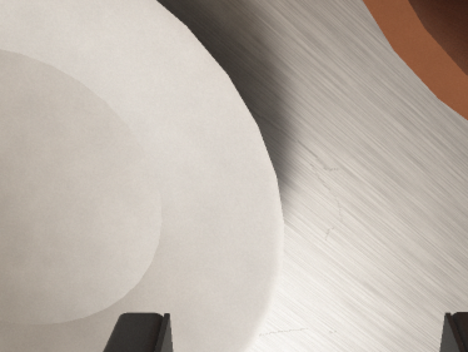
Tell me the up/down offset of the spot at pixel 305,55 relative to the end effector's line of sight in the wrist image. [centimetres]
2.6 centimetres up.
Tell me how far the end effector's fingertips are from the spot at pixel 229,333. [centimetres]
Around 7.7 centimetres.
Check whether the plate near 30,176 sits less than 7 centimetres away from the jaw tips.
No.
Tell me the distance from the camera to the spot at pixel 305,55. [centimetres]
Around 15.2 centimetres.
